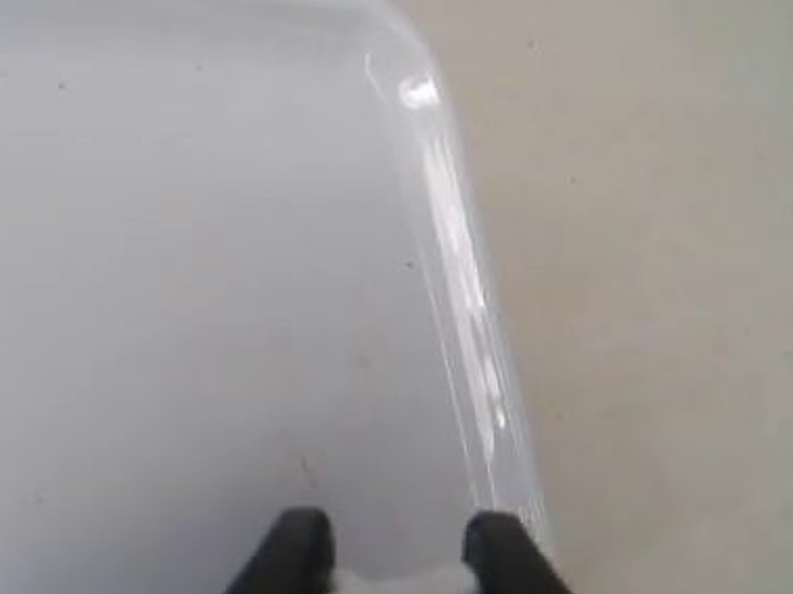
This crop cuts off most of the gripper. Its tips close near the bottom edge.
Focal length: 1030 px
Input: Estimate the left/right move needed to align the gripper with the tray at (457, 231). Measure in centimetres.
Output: 1.6 centimetres to the right
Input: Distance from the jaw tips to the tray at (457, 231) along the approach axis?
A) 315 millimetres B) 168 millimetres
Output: B
